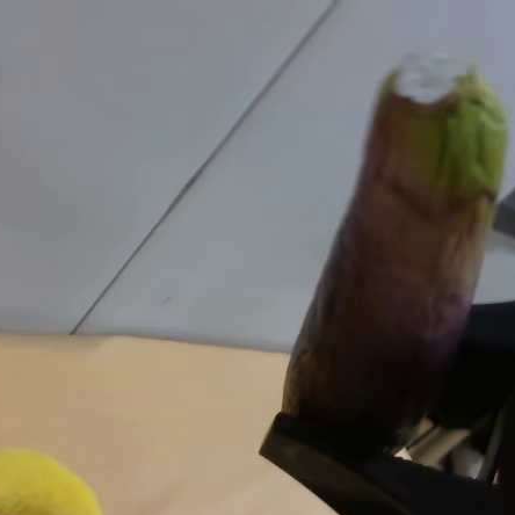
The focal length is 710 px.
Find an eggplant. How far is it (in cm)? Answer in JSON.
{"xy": [396, 267], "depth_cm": 16.1}
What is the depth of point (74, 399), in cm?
61.1
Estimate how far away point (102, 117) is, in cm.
48.6
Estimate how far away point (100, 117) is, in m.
0.485
